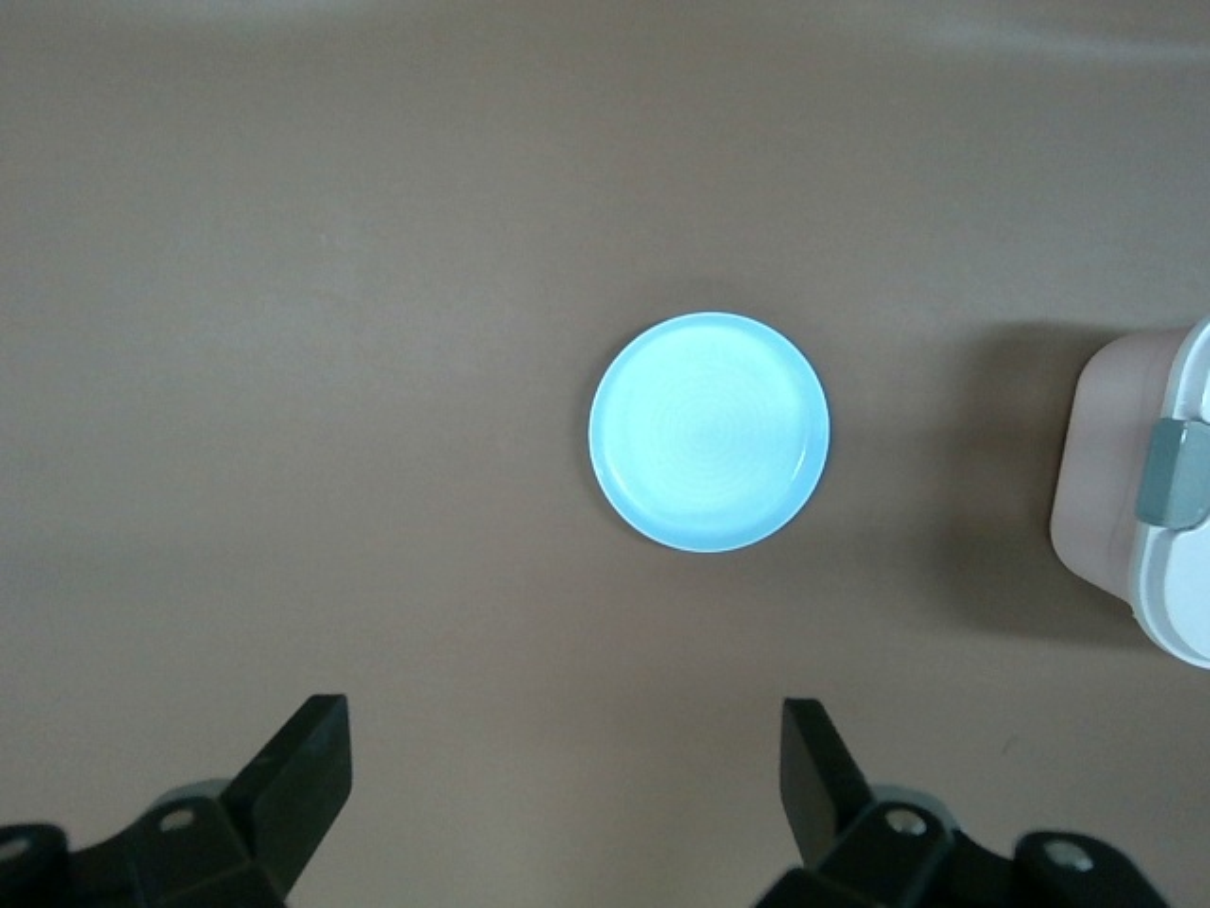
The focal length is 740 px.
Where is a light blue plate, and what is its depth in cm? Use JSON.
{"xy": [708, 424], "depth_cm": 58.0}
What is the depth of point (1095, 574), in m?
0.532
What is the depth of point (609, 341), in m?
0.575
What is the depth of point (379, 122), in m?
0.553
